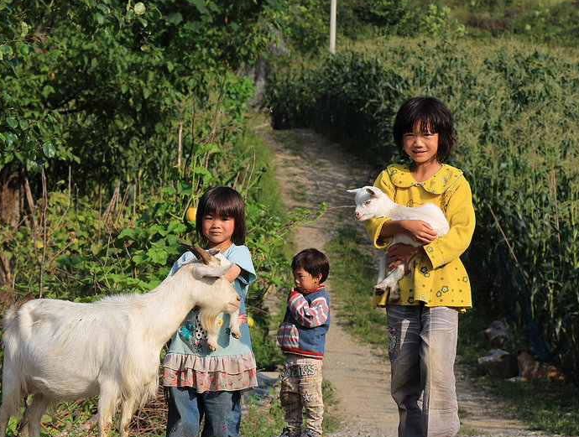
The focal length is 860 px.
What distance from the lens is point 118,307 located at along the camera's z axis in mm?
4593

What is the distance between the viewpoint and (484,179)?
11373mm

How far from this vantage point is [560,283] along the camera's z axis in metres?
8.69

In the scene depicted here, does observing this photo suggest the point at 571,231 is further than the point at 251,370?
Yes

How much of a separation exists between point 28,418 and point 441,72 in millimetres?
13084

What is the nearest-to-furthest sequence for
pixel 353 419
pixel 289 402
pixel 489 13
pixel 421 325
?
pixel 421 325 < pixel 289 402 < pixel 353 419 < pixel 489 13

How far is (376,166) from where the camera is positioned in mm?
17644

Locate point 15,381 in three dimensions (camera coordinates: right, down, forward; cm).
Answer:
(-150, 89, 471)

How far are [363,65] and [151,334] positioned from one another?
1582 centimetres

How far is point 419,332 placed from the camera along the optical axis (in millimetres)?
4479

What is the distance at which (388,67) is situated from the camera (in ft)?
59.9

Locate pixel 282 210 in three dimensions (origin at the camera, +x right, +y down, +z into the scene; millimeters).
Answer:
(-119, -140, 14447)

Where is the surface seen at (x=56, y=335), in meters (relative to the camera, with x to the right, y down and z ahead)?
(-1.24, 0.62, 4.59)

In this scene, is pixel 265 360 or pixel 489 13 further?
pixel 489 13

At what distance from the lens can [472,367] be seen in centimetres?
992

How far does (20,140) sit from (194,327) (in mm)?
3932

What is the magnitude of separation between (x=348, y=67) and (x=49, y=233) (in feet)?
44.5

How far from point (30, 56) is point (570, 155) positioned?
22.3ft

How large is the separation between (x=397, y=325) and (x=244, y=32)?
7.52m

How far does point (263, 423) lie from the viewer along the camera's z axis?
7189 mm

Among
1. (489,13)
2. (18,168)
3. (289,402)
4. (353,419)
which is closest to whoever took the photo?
(289,402)

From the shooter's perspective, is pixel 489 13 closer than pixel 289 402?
No

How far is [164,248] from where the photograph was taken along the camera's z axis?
661 centimetres
